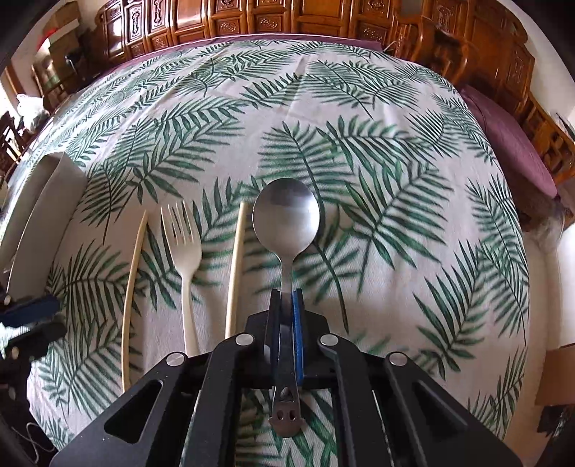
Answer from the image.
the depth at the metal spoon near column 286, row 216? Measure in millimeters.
143 mm.
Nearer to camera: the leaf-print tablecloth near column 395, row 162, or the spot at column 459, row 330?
The spot at column 459, row 330.
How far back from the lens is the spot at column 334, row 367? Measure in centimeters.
7.0 cm.
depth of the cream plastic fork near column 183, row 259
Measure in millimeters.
139 mm.
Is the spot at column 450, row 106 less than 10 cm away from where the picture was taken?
No.
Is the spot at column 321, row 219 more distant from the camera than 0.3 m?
No.
